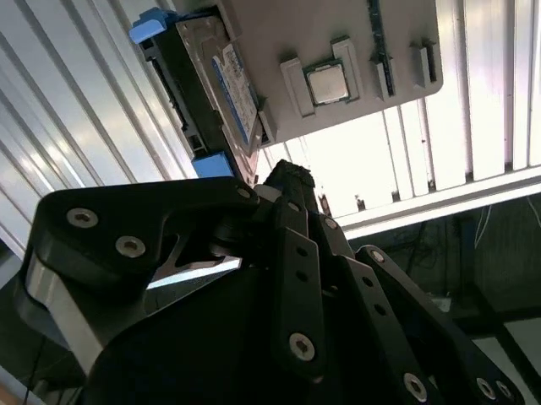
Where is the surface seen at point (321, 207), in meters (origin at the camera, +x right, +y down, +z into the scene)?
(0.062, 0.009, 0.396)

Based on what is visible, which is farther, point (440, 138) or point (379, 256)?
point (440, 138)

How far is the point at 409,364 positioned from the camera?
72 mm

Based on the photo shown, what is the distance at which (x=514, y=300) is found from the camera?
1613 mm

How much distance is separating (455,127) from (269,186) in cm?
26.9

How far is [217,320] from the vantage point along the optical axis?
0.237ft

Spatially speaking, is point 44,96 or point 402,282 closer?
point 402,282

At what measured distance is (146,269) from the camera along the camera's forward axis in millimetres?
72

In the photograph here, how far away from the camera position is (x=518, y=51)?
0.298 meters

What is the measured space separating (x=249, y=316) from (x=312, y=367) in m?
0.020

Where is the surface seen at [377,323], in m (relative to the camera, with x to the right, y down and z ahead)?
(0.026, 0.030, 0.080)

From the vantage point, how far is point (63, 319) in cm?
7.2

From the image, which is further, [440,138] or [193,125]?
[440,138]

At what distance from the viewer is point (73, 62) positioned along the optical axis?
0.319 metres

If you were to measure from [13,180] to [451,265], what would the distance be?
5.242 ft

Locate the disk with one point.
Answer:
[221, 80]

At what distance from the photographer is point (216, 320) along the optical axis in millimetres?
72

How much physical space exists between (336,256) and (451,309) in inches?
71.74
